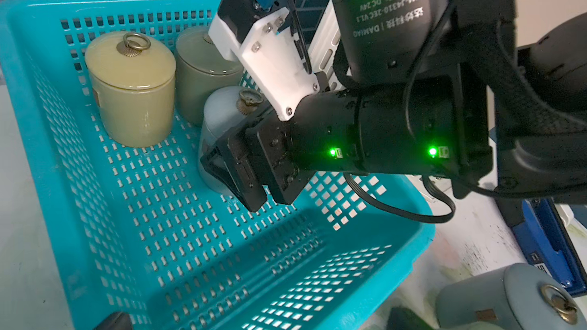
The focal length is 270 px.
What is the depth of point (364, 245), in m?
0.257
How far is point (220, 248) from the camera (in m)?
0.279
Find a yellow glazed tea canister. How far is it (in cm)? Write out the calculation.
Location: (129, 62)
Edge pixels: (94, 97), (174, 78)
Apparent size = √((174 − 94)² + (97 − 78)²) = 82 px
Actual size ≈ 7.7 cm
Depth = focal length × actual size / apparent size = 270 × 7.7 / 82 = 25.4 cm
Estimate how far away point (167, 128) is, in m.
0.308
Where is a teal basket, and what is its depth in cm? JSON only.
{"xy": [245, 291], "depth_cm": 26.1}
